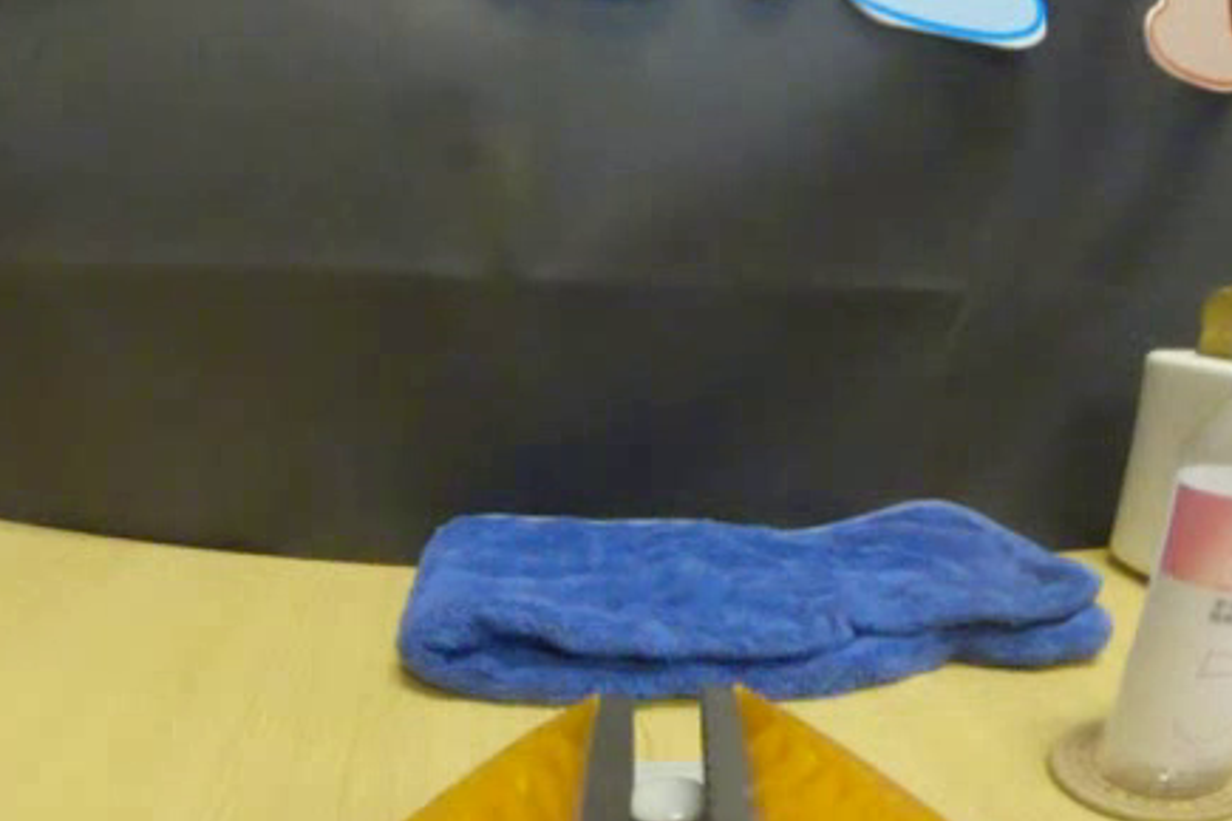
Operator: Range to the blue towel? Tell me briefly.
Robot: Approximately 0.369 m.
